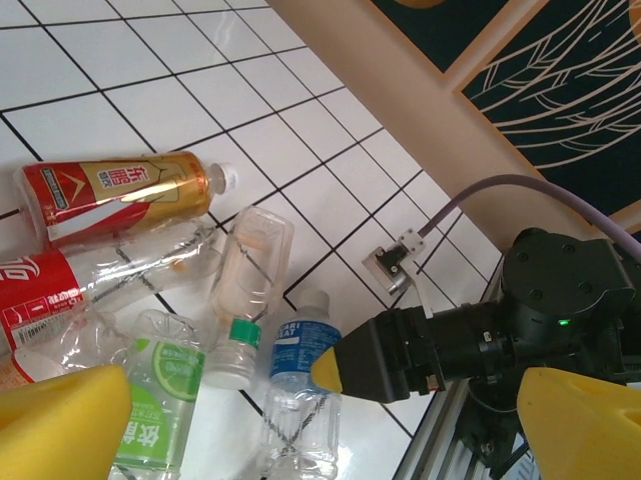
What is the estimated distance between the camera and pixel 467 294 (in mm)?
571

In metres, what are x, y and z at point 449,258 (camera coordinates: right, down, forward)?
(0.195, 0.024, 0.592)

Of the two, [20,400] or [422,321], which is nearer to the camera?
[20,400]

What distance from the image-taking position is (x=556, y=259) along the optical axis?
23.9 cm

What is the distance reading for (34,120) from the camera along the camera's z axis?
1.228ft

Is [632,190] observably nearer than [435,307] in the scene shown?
No

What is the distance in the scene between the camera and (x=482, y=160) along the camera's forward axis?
2.259ft

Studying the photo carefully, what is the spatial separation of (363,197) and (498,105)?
0.937 ft

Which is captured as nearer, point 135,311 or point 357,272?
point 135,311

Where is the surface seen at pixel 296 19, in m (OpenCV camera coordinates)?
(-0.041, -0.423, 0.746)

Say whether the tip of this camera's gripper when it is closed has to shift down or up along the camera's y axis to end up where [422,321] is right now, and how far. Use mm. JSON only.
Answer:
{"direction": "down", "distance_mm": 22}

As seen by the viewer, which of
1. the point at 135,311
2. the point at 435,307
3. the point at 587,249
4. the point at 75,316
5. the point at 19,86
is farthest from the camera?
the point at 435,307

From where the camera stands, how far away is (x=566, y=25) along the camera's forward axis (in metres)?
0.541

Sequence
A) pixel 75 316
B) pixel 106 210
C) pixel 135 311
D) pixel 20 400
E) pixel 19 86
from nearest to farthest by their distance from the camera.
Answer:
pixel 20 400 → pixel 75 316 → pixel 106 210 → pixel 135 311 → pixel 19 86

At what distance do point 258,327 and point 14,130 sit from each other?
0.948 feet

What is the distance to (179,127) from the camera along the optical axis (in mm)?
460

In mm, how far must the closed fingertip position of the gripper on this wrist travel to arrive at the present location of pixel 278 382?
270

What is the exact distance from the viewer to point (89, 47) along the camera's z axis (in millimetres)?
451

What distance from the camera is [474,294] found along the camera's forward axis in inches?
22.80

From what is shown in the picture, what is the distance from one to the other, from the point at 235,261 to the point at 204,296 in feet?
0.143

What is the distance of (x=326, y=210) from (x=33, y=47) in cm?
36.5

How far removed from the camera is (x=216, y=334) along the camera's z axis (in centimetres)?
33.5

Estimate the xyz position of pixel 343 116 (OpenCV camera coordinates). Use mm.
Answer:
(40, -205, 643)

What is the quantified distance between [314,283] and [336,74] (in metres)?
0.484

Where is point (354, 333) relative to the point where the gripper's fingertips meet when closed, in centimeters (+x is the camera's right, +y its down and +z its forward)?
(2.5, 3.3, 19.8)

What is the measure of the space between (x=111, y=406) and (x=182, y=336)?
0.804 feet

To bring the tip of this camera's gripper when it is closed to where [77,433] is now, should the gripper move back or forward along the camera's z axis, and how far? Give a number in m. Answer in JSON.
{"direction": "back", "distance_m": 0.018}
